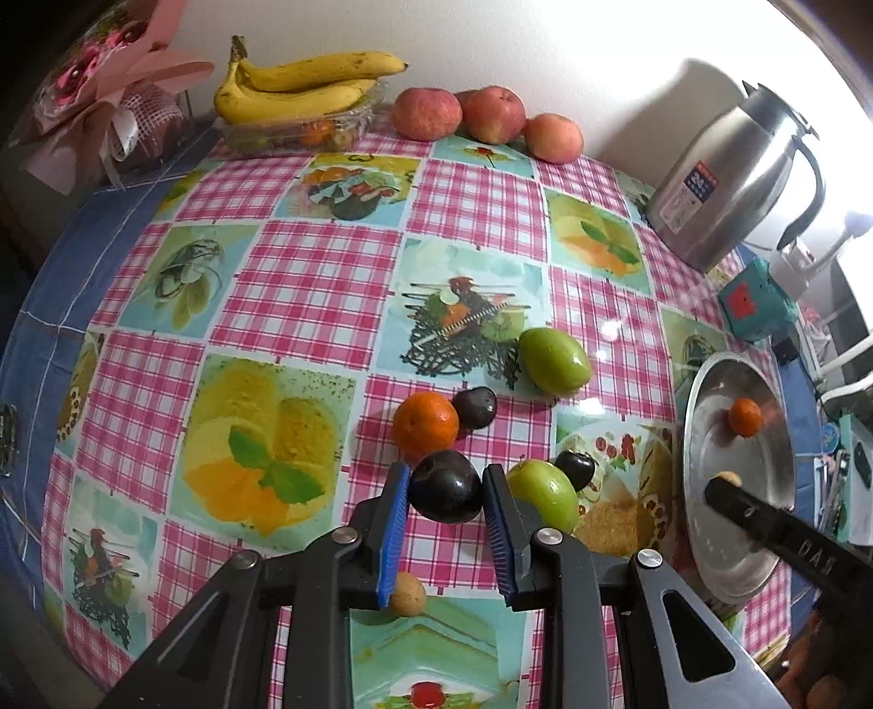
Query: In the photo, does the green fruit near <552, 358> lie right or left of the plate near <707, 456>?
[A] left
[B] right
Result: [A] left
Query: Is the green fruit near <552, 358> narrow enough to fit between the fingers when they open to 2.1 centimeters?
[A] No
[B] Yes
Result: [A] No
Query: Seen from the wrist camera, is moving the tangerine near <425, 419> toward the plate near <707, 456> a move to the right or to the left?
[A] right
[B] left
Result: [A] right
